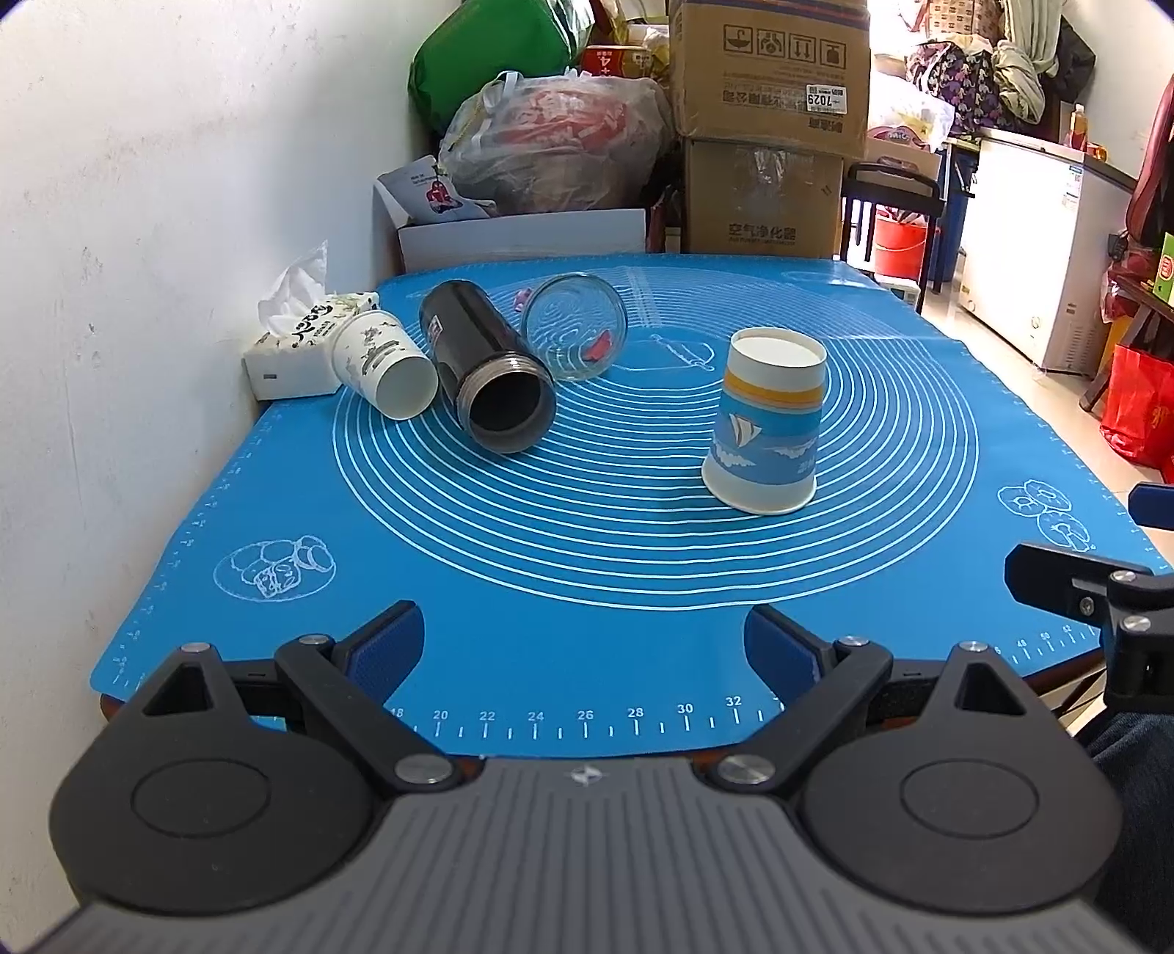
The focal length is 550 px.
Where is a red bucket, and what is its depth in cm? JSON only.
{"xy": [899, 243], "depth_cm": 191.5}
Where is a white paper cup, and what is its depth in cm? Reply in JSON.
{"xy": [760, 465], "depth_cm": 27.5}
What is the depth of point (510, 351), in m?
0.319
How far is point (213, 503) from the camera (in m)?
0.315
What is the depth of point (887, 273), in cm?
202.2
